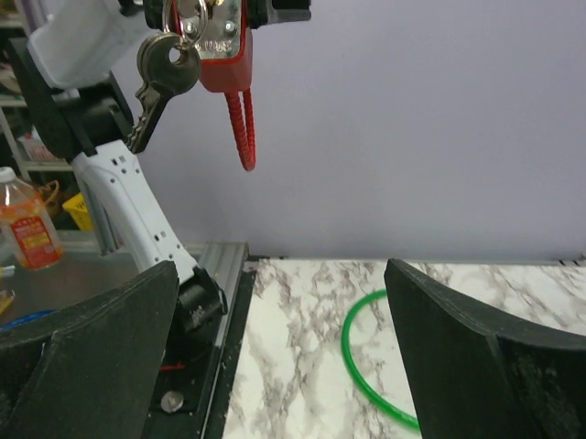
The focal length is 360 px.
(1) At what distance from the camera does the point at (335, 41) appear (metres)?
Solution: I'd say 0.58 metres.
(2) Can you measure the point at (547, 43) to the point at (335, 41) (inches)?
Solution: That's roughly 14 inches.
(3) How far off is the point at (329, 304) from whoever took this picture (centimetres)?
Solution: About 65 centimetres.
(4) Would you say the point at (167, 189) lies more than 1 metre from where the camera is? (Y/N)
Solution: N
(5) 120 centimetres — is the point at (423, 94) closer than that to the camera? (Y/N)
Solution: Y
